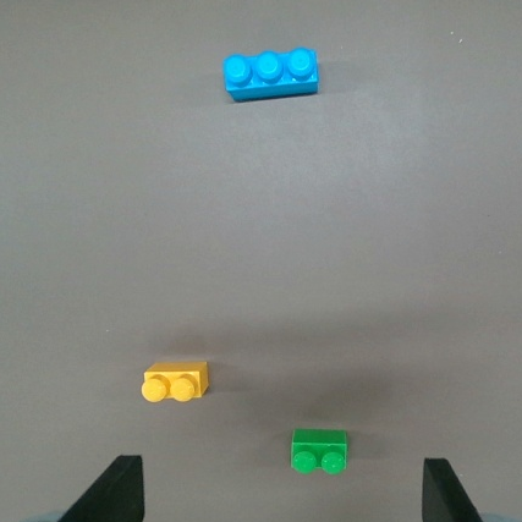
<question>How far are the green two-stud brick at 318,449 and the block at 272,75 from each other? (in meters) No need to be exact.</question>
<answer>Approx. 0.40 m.</answer>
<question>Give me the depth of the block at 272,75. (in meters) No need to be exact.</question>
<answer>Approx. 0.47 m.</answer>
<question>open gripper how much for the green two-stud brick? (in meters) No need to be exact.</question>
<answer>Approx. 0.06 m.</answer>
